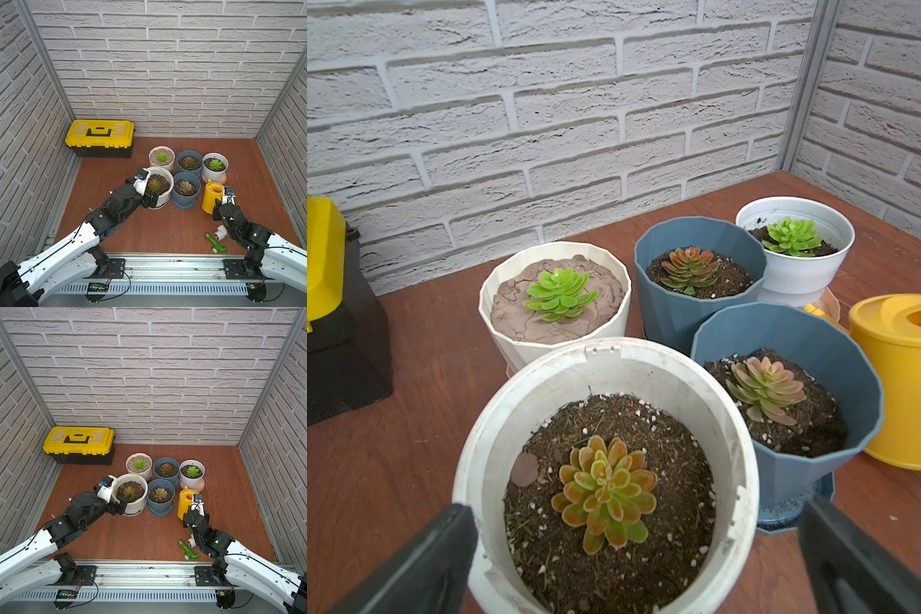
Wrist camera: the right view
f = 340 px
Question: Give me the fingertip distance to the succulent @ column 603, row 494.
Answer: 4.8in

Question: How far does the arm still need to advance before the fingertips are even with the wide white pot @ column 497, row 420?
Answer: 4.1in

Question: How much left-right adjustment before the fingers are lined up with the wide white pot @ column 497, row 420?
Answer: 3.5in left

